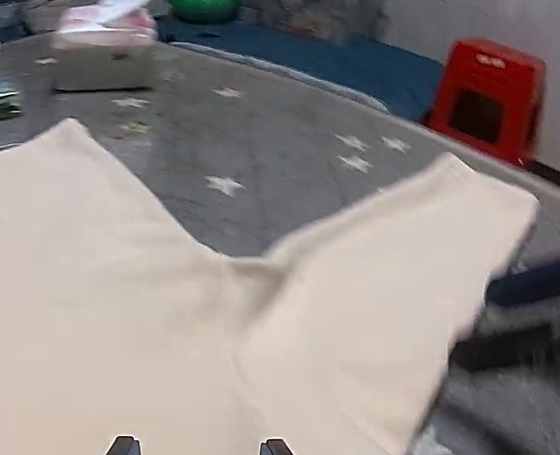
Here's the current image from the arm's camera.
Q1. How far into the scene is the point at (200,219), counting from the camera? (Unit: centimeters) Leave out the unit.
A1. 30.6

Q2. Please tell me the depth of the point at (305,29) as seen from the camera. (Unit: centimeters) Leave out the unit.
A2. 205.9

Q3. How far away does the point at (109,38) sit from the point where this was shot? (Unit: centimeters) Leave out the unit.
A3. 45.9

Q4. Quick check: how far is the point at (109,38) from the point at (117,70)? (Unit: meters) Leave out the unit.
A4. 0.030

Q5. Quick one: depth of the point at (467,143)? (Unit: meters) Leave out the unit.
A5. 1.794

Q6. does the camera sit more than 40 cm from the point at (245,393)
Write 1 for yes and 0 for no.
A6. 0

